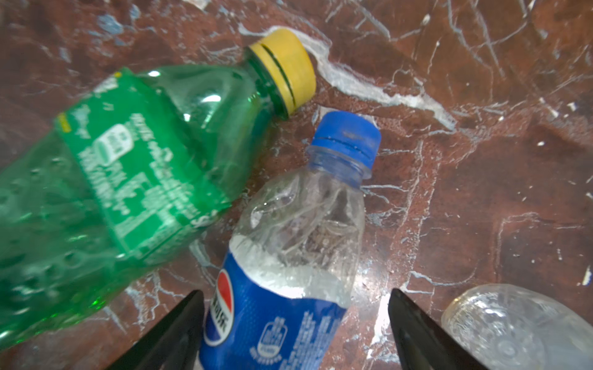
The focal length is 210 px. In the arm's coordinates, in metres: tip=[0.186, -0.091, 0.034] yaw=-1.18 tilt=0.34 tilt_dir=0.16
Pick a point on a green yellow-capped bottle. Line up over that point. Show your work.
Green yellow-capped bottle: pixel (128, 179)
Where the gripper would land: (293, 304)
Error right in the image ≈ -0.057 m
Error up in the image ≈ 0.056 m
Image right, in the arm's axes = (cos(yaw), sin(yaw)) = (cos(-1.18), sin(-1.18)) = (0.381, -0.925)
Image up, in the arm's axes = (-sin(yaw), cos(yaw)) = (0.925, 0.381)
Move = error right × image right + error up × image up = -0.057 × (0.381, -0.925) + 0.056 × (0.925, 0.381) = (0.030, 0.074) m
New position = tip + move = (0.186, -0.091) + (0.030, 0.074) = (0.216, -0.017) m
Distance to move = √(0.030² + 0.074²) = 0.080 m
Lined up already (within 0.02 m)? 0.080 ≥ 0.02, so no
